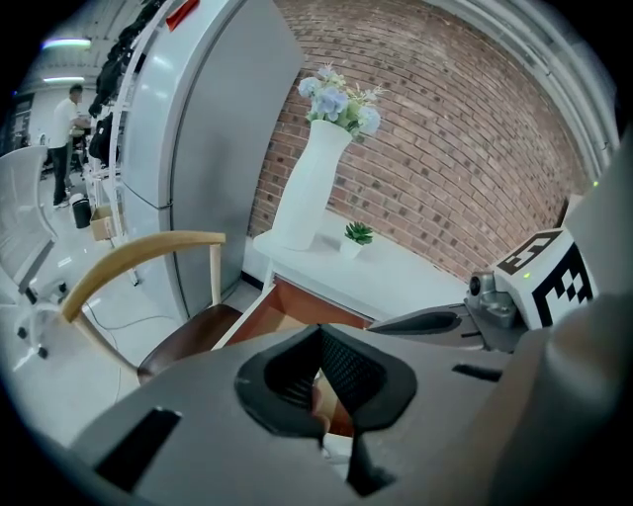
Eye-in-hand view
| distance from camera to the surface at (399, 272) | 42.6 centimetres. |
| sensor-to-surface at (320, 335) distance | 9.8 centimetres. |
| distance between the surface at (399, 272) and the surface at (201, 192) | 74.9 centimetres. |
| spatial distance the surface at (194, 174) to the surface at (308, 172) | 45.7 centimetres. |
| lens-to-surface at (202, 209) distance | 50.0 centimetres. |
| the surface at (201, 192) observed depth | 45.8 centimetres. |
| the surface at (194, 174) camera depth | 39.1 centimetres. |
